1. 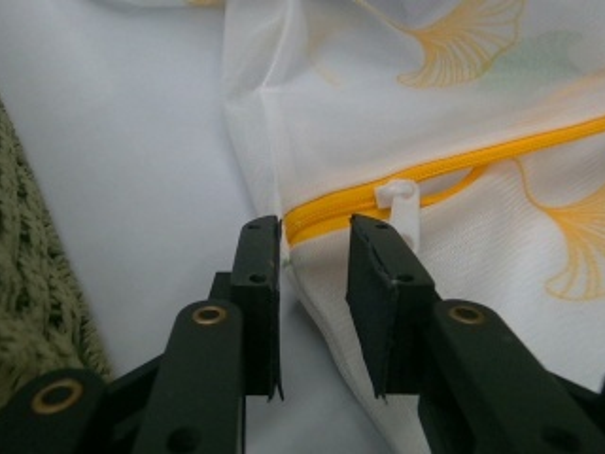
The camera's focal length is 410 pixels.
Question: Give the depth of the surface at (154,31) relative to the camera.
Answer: Roughly 20.9 centimeters

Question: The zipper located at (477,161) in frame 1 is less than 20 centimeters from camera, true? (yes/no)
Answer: Yes

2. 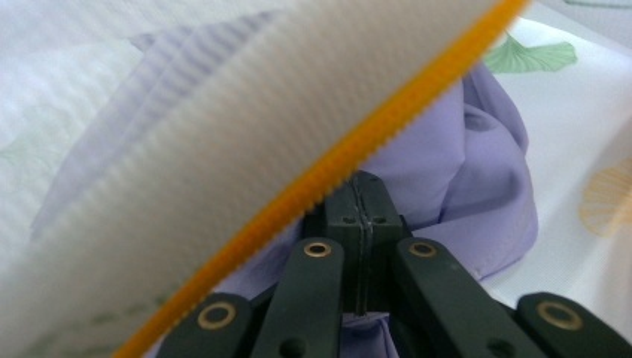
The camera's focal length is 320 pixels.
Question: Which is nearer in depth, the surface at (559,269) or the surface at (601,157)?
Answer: The surface at (559,269)

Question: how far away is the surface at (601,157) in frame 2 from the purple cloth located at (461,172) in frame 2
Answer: Roughly 7.3 centimeters

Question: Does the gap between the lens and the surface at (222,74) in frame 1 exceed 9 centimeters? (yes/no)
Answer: Yes

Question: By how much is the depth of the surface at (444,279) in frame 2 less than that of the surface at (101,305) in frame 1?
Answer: 6.2 centimeters

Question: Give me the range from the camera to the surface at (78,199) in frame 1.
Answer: Roughly 15.2 centimeters

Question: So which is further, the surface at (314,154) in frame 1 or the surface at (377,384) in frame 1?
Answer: The surface at (314,154) in frame 1

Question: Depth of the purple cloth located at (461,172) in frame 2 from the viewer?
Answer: Roughly 10.2 centimeters

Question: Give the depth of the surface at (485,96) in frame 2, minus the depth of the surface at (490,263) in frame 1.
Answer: 3.5 centimeters

